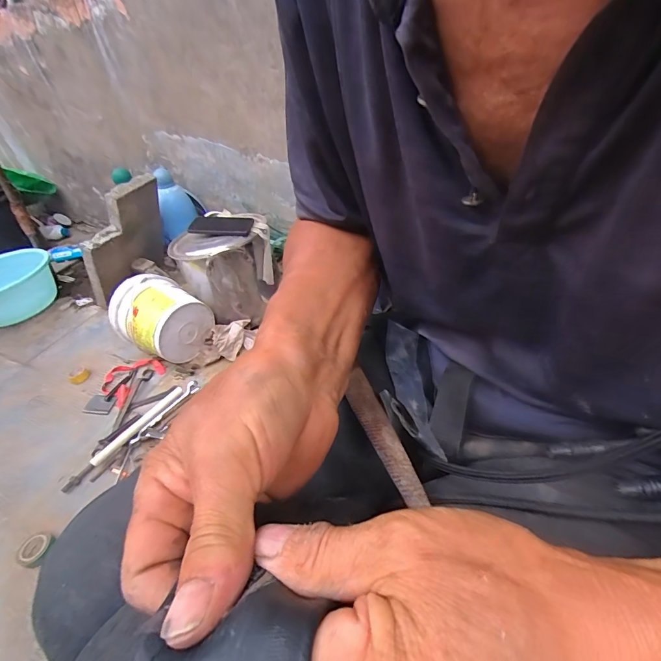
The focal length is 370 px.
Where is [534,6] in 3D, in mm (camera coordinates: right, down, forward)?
(69, -109, 125)

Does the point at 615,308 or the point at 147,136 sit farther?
the point at 147,136

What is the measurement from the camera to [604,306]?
15.7cm

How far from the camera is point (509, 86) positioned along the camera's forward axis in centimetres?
14.7

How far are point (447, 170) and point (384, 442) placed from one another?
0.517ft

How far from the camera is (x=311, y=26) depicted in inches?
8.46

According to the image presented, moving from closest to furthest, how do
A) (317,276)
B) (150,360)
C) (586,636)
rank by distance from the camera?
(586,636) < (317,276) < (150,360)

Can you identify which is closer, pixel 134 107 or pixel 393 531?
pixel 393 531

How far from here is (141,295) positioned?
945 millimetres

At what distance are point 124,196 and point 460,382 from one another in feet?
3.911

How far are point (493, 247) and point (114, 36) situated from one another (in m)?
1.375

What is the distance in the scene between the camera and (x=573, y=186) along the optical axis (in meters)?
0.144

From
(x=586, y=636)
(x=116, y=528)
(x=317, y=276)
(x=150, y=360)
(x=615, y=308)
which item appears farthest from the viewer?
(x=150, y=360)

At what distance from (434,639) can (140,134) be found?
157.8cm

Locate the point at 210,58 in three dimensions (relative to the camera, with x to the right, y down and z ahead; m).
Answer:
(-0.328, -0.739, 1.011)

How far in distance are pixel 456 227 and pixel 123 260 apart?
131.1 centimetres

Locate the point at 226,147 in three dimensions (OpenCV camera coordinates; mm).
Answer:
(-341, -598, 1215)

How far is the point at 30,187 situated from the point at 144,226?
78.1 cm

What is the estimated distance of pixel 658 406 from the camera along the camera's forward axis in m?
0.173

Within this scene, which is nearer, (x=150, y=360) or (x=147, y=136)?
(x=150, y=360)

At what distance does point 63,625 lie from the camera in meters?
0.187

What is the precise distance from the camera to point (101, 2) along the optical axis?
1.006m

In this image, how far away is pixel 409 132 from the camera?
0.181 m
